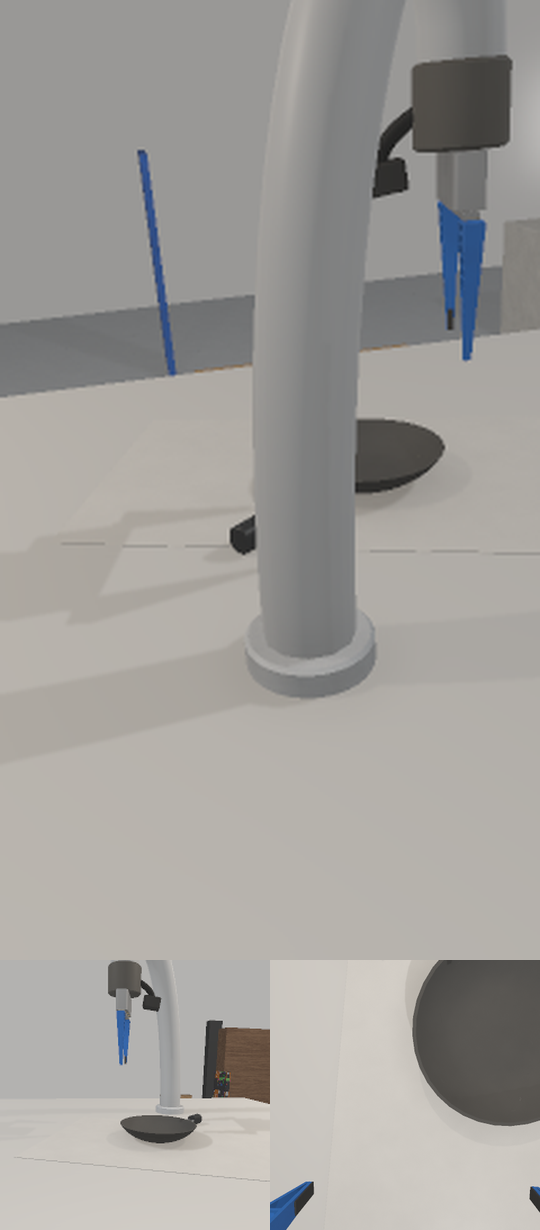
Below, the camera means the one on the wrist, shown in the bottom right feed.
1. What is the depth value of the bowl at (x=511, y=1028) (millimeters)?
The bowl at (x=511, y=1028) sits about 257 mm away.
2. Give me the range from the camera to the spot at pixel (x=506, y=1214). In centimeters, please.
28.4 cm.
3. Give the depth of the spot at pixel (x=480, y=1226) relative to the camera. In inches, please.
About 11.3 in.
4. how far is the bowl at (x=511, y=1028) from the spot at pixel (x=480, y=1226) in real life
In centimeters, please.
About 19.8 cm apart.
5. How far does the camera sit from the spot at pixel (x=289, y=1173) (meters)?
0.298 m.
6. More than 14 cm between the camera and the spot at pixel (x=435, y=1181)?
yes
